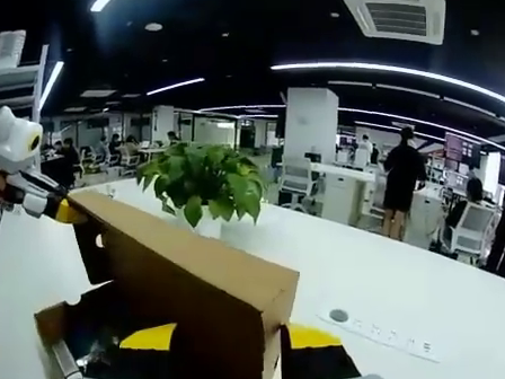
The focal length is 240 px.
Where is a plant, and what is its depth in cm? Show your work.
Position in the image: (198, 176)
Edges: (198, 223), (203, 146)
Span in pixels = √((203 - 198)² + (223 - 146)²) = 77 px
Physical span ≈ 19.5 cm
Distance from the camera = focal length · physical span / span in pixels = 240 · 19.5 / 77 = 60.8 cm
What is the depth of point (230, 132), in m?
5.726
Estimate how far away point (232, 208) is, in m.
0.654
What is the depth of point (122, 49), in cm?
294.3
